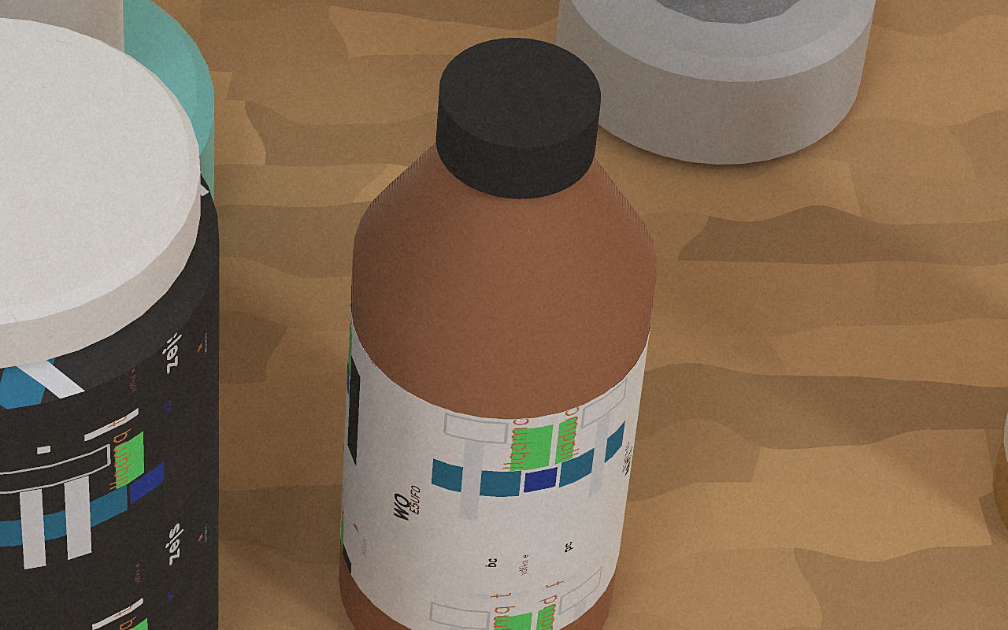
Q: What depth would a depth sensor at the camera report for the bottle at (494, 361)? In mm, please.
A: 630 millimeters
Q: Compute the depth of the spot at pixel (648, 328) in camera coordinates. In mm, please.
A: 656 millimeters
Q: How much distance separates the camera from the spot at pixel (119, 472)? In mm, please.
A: 613 millimeters
